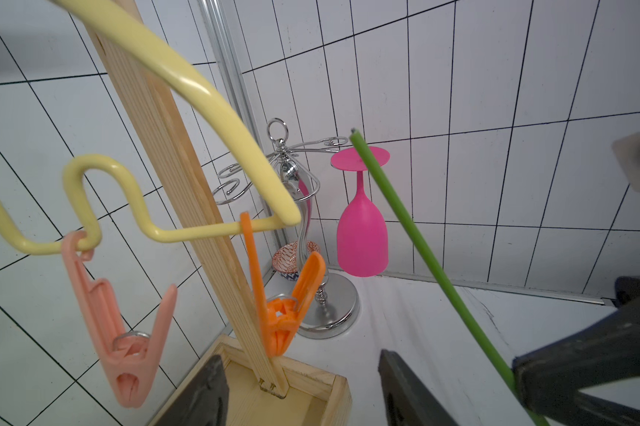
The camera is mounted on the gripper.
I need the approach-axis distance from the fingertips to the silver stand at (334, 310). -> 27.6 cm
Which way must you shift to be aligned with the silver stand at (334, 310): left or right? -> right
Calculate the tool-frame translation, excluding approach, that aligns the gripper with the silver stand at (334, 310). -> right: 6.8 cm; down: 25.3 cm
